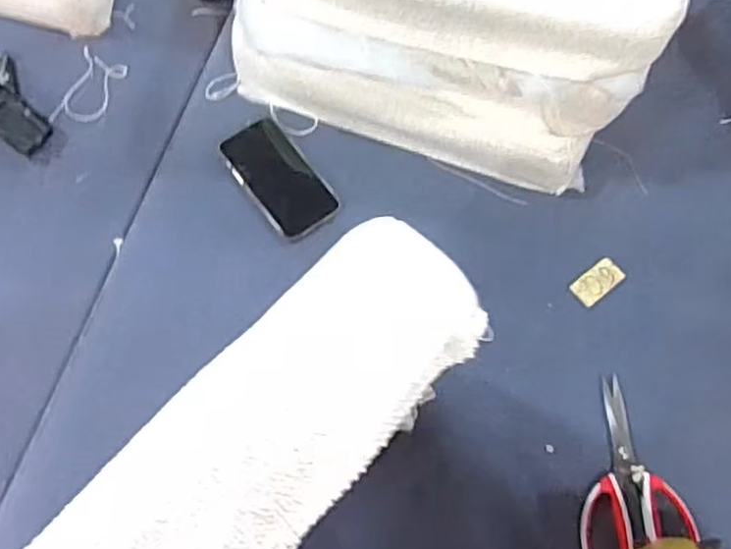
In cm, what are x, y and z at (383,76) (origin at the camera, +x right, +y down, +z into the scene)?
(2.0, -22.2, 73.3)

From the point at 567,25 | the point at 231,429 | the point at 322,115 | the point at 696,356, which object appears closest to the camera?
the point at 231,429

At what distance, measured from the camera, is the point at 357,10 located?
2.245 feet

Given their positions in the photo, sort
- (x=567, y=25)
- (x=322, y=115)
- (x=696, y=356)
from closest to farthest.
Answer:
(x=567, y=25) → (x=696, y=356) → (x=322, y=115)

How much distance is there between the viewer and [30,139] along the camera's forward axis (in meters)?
0.839

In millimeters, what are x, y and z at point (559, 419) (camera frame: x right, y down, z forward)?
(205, 149, 718)

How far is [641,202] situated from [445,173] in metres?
0.241

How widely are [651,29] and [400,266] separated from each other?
46.4 cm

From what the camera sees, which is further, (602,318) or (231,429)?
(602,318)

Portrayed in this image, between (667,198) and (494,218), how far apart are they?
218 mm

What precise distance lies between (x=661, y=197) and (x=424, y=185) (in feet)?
0.959

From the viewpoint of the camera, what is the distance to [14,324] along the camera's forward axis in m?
0.767

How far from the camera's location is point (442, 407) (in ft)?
2.316

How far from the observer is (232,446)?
0.292 m

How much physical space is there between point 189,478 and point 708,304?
65.9 cm

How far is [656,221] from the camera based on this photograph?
0.795 m

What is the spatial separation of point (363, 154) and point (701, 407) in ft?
1.557

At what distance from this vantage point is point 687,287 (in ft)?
2.509

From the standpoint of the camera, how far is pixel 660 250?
781 mm

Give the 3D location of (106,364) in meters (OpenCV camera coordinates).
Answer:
(-0.273, 0.093, 0.744)

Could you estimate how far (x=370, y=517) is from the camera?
682 mm

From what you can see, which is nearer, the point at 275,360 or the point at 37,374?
the point at 275,360

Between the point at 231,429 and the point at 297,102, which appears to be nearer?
the point at 231,429
